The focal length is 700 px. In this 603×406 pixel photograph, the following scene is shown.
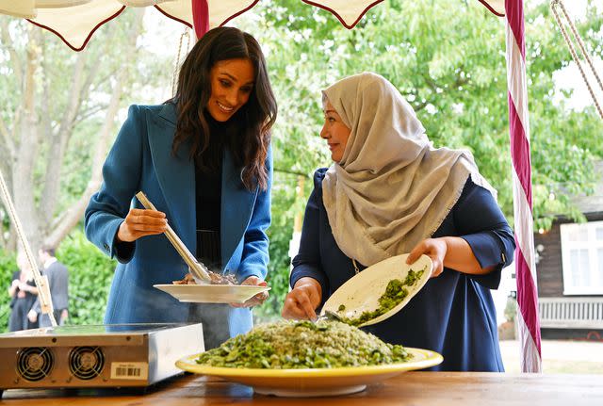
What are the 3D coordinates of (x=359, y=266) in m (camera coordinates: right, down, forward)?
(0.16, 0.18, 1.97)

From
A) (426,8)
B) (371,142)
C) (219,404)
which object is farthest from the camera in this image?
(426,8)

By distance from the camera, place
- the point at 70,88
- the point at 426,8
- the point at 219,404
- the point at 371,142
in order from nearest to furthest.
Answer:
the point at 219,404 → the point at 371,142 → the point at 426,8 → the point at 70,88

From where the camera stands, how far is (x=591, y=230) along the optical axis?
1223 cm

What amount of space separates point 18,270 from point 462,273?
775 cm

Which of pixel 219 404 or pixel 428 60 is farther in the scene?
pixel 428 60

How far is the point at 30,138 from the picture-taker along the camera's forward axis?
10398 millimetres

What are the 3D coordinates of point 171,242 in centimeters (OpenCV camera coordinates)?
(-37, 11, 198)

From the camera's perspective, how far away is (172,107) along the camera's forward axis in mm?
2209

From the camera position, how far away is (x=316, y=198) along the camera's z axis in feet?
6.98

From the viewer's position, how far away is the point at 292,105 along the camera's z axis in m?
7.93

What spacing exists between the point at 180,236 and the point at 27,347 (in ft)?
2.62

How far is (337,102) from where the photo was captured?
6.61 feet

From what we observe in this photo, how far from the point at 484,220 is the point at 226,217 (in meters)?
0.75

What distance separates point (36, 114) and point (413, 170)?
9380 millimetres

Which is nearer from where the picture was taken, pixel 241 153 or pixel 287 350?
pixel 287 350

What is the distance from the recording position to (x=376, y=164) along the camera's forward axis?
197 centimetres

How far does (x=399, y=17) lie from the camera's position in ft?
26.0

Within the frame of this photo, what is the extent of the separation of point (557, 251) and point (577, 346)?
2.02m

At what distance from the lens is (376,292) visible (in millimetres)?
1724

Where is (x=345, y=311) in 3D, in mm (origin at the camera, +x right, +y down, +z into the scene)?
(108, 267, 1730)

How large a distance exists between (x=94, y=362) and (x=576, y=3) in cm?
882
